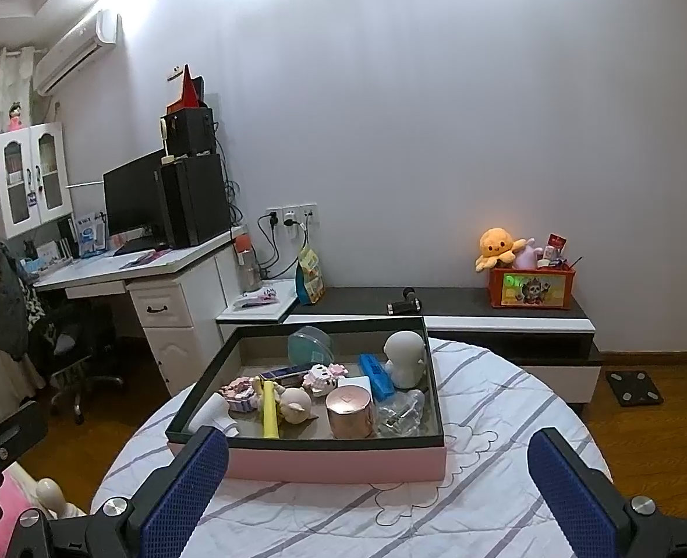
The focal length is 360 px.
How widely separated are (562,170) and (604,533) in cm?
152.3

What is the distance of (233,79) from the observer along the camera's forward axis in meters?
1.433

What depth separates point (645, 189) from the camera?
1116 millimetres

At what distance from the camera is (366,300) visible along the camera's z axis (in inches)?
57.33

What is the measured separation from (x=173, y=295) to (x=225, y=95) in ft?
3.109

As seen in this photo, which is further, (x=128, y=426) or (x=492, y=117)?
(x=128, y=426)

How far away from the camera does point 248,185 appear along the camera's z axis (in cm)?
159.4

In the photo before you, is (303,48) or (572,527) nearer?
(572,527)

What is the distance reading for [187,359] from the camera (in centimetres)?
134.2

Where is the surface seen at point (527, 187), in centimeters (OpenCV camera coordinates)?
(72.7, -39.4, 129.0)

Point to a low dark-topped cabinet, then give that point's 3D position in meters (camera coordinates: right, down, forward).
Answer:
(459, 303), at (0.446, 0.088, 1.341)

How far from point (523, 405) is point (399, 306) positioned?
941 mm

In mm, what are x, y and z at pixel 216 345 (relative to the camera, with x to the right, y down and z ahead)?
(-531, 262, 1410)

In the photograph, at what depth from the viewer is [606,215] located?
1217 mm

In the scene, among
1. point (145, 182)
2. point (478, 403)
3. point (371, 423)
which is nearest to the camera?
point (371, 423)

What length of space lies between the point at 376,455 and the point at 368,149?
1.322 metres

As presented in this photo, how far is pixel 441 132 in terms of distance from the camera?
51.75 inches

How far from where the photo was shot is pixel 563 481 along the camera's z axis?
70 mm
